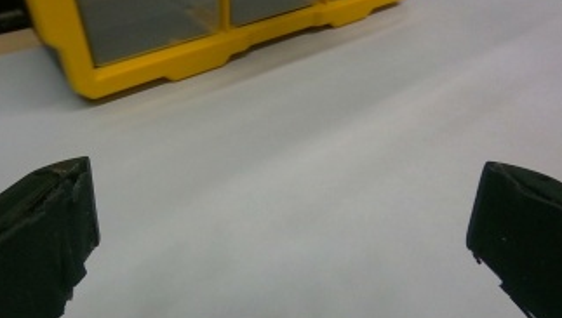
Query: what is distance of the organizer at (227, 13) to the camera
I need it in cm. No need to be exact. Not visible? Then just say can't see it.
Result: 32 cm
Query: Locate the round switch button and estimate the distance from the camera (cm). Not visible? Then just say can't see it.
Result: can't see it
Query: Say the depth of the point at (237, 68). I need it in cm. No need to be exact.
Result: 34 cm
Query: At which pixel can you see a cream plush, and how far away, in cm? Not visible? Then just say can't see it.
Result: can't see it
